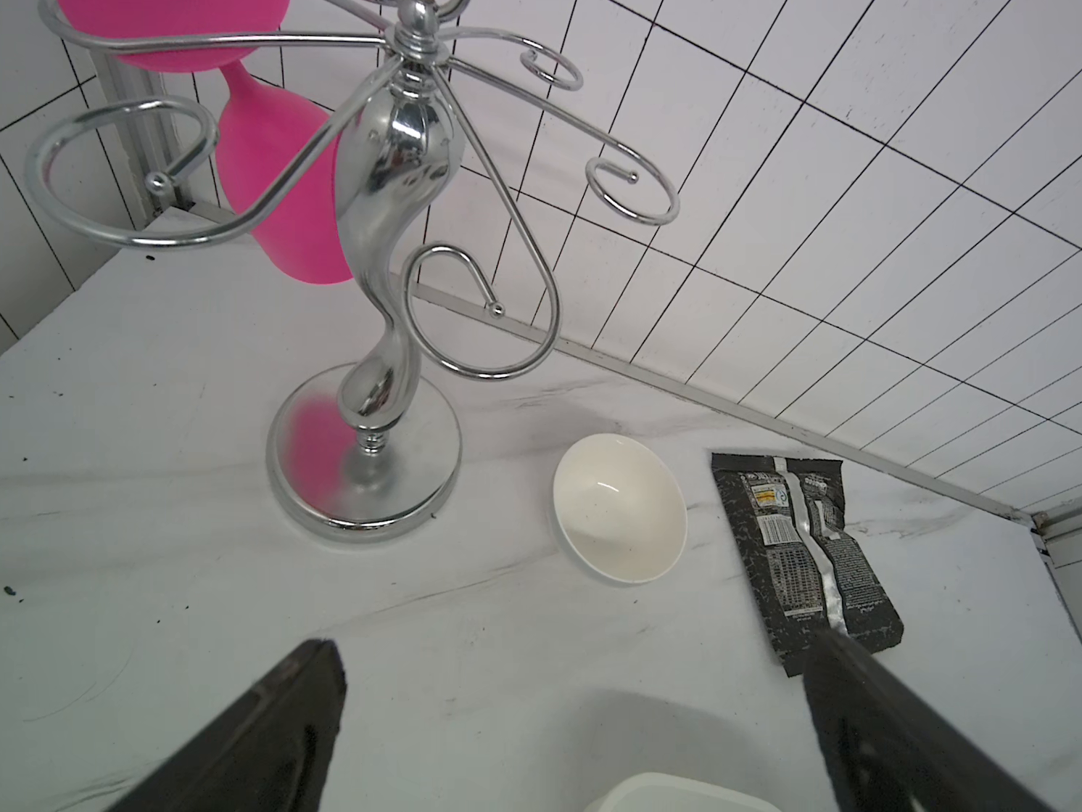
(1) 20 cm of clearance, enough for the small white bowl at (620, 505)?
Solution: yes
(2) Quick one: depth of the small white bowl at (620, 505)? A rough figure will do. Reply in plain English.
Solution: It's roughly 45 cm from the lens.
